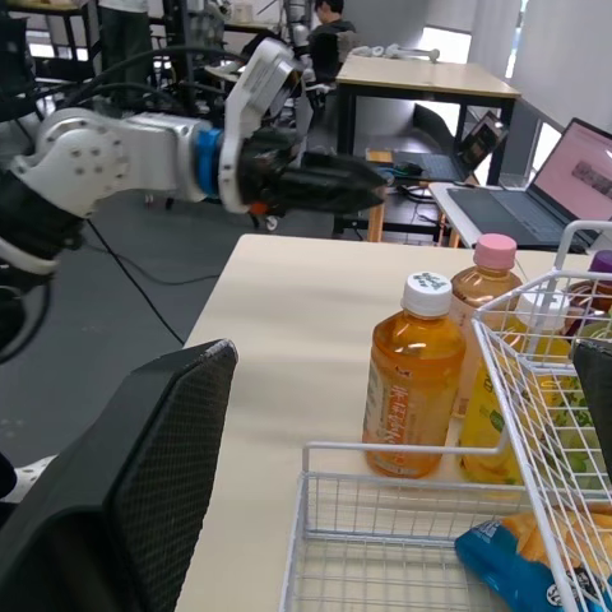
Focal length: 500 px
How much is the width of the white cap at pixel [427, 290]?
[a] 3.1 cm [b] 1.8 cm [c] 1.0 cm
a
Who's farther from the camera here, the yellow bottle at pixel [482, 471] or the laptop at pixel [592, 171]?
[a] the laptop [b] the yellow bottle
a
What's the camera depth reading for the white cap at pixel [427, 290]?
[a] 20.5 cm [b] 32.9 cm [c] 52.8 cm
b
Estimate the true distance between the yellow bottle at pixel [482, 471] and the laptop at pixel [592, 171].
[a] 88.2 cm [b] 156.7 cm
a
